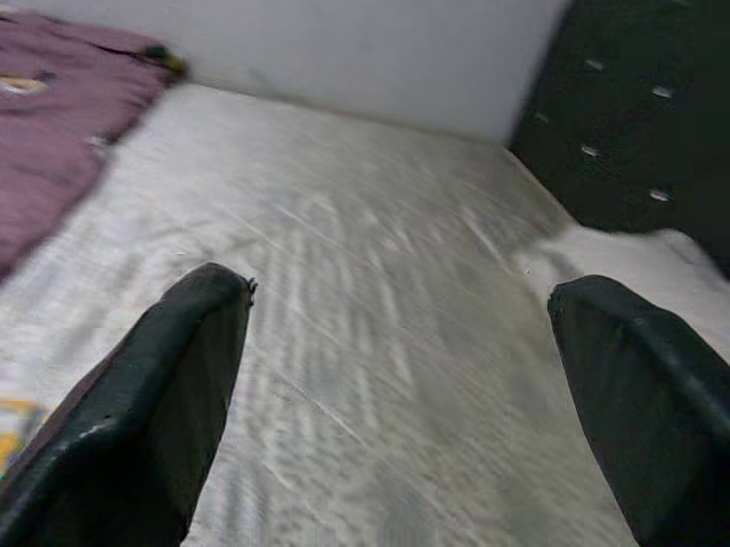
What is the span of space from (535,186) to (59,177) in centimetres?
118.4

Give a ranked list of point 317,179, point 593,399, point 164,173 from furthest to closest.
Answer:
1. point 317,179
2. point 164,173
3. point 593,399

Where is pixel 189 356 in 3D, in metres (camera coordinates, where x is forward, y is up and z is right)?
(0.068, -0.013, -0.026)

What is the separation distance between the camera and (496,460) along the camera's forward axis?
22.08 inches

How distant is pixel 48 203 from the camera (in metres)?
0.73

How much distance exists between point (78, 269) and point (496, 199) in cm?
96.6

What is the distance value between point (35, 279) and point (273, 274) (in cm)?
31.8

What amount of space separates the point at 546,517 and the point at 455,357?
23.8 cm

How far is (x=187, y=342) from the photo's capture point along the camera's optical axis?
6.8 cm

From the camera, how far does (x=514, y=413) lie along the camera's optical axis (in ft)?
2.07

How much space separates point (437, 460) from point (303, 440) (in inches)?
6.18

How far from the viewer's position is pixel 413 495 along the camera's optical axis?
498 millimetres

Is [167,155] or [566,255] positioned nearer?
[566,255]

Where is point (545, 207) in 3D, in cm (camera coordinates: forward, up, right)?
(126.6, 17.0, 49.4)

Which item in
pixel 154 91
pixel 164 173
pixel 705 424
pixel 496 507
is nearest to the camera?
pixel 705 424

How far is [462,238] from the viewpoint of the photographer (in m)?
1.00

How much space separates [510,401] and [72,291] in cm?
61.3

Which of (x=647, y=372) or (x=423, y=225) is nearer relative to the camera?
(x=647, y=372)

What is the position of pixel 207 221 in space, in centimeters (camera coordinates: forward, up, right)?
(82.1, 8.6, -27.9)

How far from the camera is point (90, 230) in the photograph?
726 mm

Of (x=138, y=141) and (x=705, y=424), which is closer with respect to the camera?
(x=705, y=424)

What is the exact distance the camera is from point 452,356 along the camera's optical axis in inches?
27.28

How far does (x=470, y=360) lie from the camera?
694 millimetres
